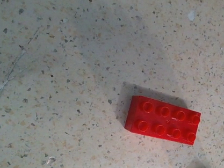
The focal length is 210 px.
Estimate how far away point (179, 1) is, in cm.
20.0
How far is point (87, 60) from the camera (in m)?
0.176
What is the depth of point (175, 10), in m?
0.200
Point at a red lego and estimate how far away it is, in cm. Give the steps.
Pixel: (163, 120)
Opposite edges: (128, 111), (197, 129)
Apparent size = √((197 - 128)² + (129 - 111)²) = 71 px
Physical size ≈ 6.6 cm
Distance = focal length · physical size / apparent size = 210 · 6.6 / 71 = 19.5 cm
